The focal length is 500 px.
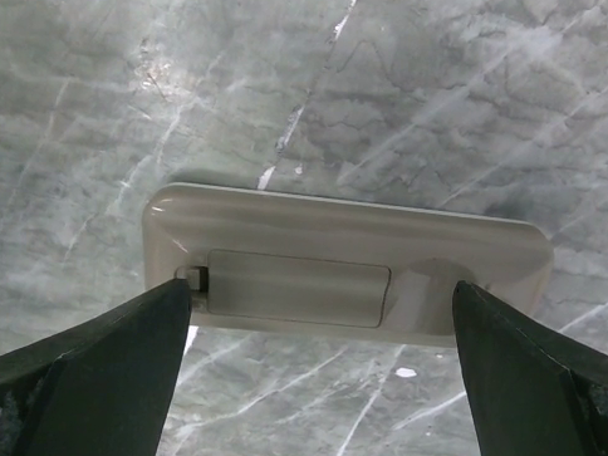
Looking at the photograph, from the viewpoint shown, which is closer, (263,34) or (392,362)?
(263,34)

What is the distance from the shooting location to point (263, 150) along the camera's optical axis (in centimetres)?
16.0

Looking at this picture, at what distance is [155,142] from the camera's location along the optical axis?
16.0 cm

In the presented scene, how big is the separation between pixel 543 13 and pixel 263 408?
7.08 inches

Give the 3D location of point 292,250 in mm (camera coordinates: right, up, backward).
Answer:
(-3, -7, -151)

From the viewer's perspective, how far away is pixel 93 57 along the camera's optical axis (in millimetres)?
149

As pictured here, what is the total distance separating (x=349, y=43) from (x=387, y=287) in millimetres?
74

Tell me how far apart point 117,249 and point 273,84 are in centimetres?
8.1

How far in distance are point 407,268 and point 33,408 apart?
10.5cm

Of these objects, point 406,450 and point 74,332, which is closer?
point 74,332

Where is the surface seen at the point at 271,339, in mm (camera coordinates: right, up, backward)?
(-12, -44, -195)

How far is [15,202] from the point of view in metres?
0.172

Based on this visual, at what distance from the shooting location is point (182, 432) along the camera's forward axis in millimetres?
220

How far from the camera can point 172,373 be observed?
0.137 m

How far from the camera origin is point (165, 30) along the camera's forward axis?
0.475 feet

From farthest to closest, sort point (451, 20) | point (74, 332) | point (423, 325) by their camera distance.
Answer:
point (423, 325) → point (451, 20) → point (74, 332)

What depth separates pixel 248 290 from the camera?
0.512 ft

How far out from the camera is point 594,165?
15.7cm

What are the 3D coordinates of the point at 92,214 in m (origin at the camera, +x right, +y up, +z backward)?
(-0.072, 0.005, -0.173)

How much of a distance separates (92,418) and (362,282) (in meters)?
0.085

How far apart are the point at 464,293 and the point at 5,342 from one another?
176 millimetres

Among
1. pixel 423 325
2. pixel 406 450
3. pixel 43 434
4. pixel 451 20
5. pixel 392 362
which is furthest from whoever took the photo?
pixel 406 450

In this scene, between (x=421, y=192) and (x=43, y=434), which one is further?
(x=421, y=192)
